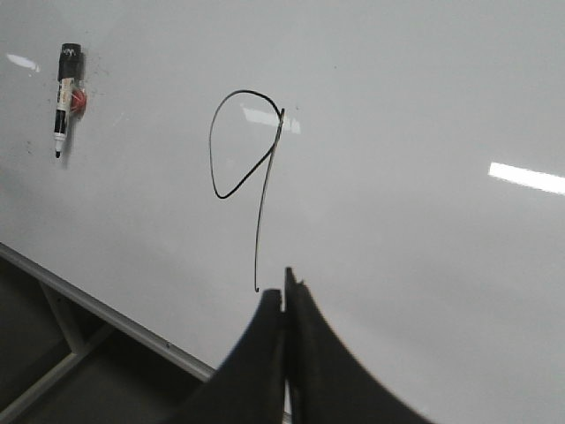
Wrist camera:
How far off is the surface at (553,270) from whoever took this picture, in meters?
0.315 m.
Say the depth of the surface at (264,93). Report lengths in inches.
17.1 in.
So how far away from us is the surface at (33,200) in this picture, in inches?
23.8 in.
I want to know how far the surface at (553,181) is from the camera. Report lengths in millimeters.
316 mm.
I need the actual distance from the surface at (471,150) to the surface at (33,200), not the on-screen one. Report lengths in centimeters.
55.6 cm.
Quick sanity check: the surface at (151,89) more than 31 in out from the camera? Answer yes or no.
No.
